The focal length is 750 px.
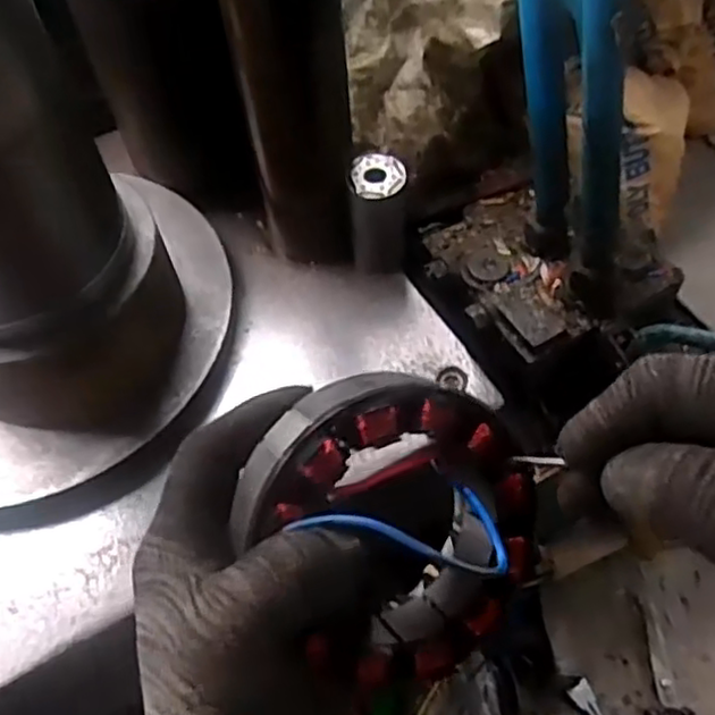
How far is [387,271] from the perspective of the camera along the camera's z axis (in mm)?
514

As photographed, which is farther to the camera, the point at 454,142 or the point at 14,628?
the point at 454,142

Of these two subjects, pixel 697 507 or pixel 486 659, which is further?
pixel 486 659

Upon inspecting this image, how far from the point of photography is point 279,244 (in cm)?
53.3

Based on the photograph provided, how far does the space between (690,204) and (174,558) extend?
1.097 metres

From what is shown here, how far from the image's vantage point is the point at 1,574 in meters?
0.414

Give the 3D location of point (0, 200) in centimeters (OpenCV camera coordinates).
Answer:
(-16.0, -7.0, 33.5)

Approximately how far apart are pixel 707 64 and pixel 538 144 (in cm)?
74.0

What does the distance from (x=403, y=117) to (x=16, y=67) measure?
39.7 cm

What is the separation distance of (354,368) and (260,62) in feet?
0.622

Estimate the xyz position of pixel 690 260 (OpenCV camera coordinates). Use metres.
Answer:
(0.503, -0.147, 1.131)

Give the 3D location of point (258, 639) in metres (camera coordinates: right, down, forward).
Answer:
(-0.030, 0.084, 0.224)

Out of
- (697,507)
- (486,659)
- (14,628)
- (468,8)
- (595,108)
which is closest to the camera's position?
(697,507)

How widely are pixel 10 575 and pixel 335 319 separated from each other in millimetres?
246

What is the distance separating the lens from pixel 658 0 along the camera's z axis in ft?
3.134

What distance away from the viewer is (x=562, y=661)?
0.733 m

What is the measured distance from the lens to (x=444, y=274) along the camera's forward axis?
2.058 feet

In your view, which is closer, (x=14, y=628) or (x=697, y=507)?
(x=697, y=507)

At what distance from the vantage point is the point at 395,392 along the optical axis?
264 mm

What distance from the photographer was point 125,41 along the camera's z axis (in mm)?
456

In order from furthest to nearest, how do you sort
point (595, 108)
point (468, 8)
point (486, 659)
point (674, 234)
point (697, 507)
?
point (674, 234), point (486, 659), point (468, 8), point (595, 108), point (697, 507)

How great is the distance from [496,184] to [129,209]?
0.376 meters

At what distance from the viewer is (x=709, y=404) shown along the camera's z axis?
22.6 cm
